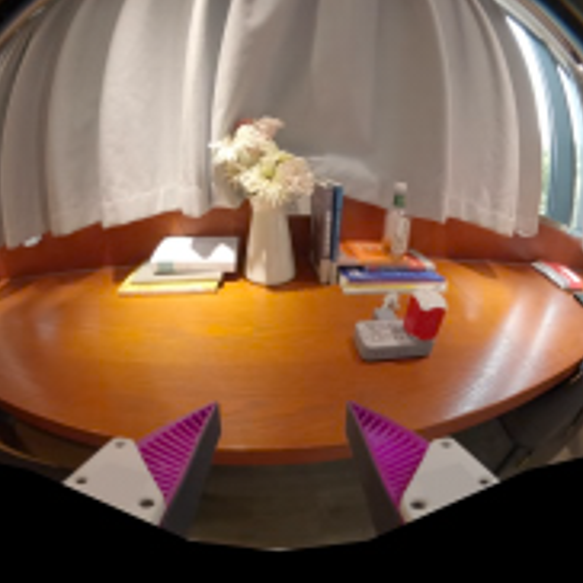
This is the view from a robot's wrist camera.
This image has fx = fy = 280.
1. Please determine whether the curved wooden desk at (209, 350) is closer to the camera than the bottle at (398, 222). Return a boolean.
True
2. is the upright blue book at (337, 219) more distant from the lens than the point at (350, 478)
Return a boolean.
False
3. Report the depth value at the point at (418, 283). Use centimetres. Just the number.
66.7
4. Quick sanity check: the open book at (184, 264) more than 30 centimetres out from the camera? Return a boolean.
True
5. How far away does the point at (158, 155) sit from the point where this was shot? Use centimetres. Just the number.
62.7
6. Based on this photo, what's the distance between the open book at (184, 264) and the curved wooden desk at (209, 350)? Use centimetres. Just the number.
29.2
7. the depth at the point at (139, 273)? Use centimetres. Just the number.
69.2
